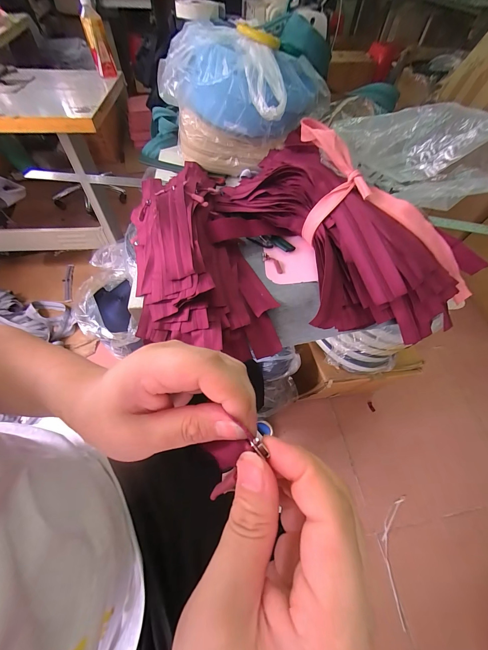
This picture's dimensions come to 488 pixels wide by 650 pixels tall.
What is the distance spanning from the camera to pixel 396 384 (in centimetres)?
106.4

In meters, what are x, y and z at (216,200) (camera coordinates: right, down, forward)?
(-0.053, -0.238, 0.478)

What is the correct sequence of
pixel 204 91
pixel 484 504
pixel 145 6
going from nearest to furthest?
1. pixel 204 91
2. pixel 484 504
3. pixel 145 6

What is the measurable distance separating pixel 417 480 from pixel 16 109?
1.789 metres

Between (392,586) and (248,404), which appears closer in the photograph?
(248,404)

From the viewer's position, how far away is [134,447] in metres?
0.145

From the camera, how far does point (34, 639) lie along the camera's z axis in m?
0.193

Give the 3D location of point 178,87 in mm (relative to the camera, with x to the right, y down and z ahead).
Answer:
(-115, -416, 437)

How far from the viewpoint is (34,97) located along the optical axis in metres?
0.765

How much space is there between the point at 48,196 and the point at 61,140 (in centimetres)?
86.2

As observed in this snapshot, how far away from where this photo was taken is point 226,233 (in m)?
0.389

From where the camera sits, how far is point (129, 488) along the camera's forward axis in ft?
1.260

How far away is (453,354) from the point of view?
1.143 meters

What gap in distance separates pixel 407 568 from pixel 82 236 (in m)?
1.652

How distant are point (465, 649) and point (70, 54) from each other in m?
2.611

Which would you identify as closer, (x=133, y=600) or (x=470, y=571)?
(x=133, y=600)

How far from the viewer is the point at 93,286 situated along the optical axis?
3.193ft

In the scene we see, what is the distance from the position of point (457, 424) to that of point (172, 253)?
49.74 inches

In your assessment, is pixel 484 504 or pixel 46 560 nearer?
pixel 46 560

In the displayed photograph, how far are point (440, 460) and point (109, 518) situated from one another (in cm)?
113.1

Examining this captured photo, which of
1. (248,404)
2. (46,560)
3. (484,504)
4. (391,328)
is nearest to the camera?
(248,404)

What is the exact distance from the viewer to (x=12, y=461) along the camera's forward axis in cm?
24.6

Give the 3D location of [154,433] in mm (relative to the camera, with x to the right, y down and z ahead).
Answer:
(-52, 63, 145)
